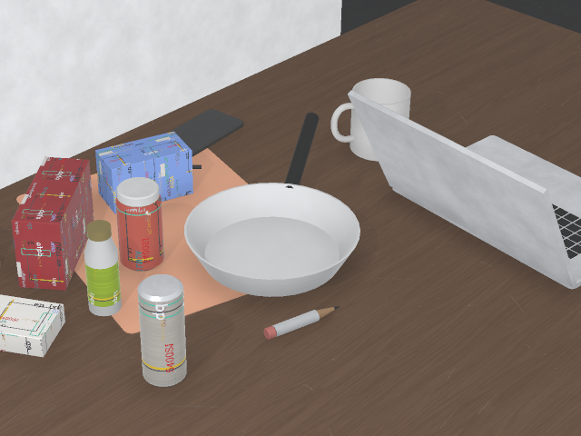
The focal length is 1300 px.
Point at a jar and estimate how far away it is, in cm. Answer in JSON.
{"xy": [140, 223], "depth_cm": 170.7}
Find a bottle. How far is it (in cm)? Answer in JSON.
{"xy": [102, 270], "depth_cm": 163.1}
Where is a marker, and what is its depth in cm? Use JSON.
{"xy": [296, 322], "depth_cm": 164.5}
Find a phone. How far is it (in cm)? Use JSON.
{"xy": [207, 129], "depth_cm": 207.3}
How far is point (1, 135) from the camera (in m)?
2.270
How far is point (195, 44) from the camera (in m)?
2.547
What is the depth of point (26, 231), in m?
1.669
